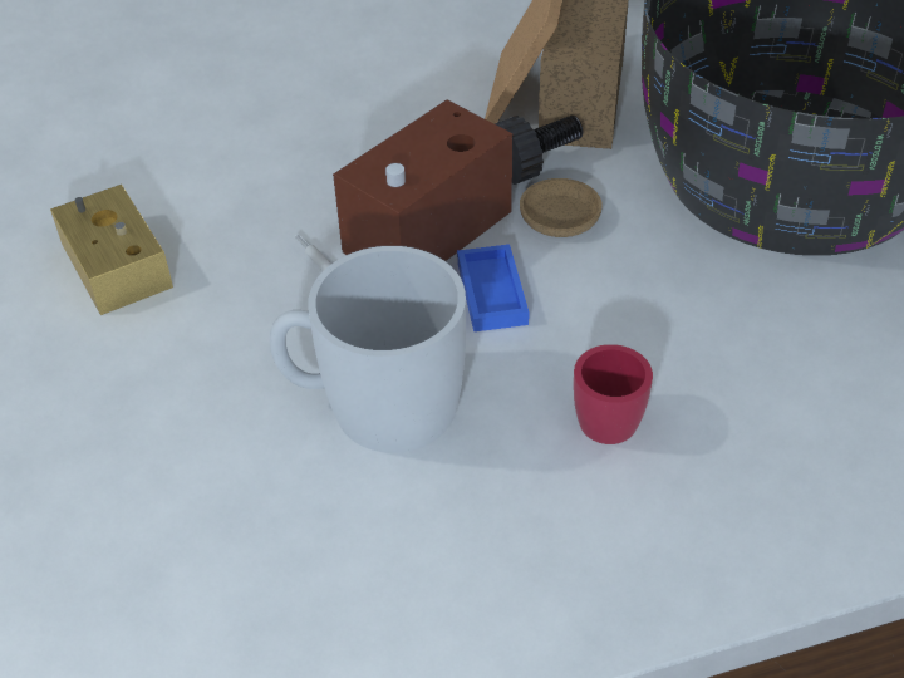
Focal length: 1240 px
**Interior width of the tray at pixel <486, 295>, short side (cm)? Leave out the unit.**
3

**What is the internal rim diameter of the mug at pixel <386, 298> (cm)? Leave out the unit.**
8

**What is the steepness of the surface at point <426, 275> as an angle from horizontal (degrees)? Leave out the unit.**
90

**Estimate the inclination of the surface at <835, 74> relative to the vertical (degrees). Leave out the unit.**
23

